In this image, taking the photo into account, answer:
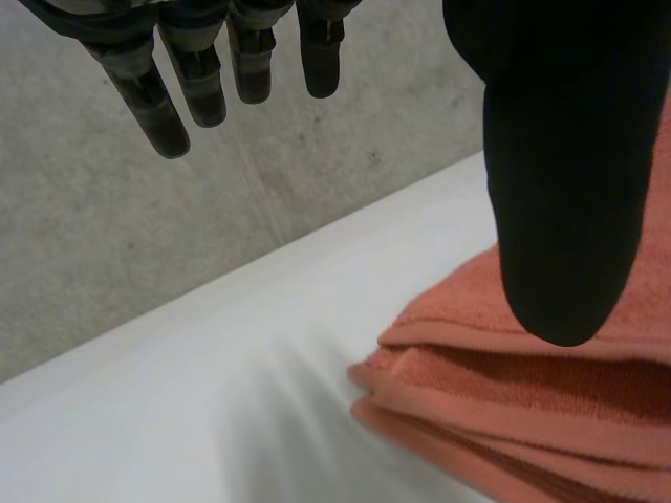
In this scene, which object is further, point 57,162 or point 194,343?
point 57,162

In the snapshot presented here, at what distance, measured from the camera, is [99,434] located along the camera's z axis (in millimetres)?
333

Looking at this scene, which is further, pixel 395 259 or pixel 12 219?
pixel 12 219

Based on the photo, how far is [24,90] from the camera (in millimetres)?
524

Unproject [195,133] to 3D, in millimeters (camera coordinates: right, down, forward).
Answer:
(-209, -180, 608)

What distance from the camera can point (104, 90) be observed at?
1.827 feet

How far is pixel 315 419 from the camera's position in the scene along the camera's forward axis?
253 millimetres

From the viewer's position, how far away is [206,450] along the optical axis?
26.2 centimetres

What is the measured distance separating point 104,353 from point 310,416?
1.256 feet

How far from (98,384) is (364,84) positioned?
58.7 centimetres

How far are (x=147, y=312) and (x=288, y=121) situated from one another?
1.214 ft

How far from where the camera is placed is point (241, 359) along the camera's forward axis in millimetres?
364

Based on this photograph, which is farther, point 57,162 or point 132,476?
point 57,162

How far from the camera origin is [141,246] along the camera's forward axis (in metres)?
0.605

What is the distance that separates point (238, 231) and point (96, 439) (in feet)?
1.251

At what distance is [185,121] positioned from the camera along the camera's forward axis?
597 millimetres

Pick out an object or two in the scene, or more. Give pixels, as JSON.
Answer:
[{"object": "towel", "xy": [524, 420]}]

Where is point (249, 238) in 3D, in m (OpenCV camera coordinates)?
(-0.141, -0.027, 0.664)
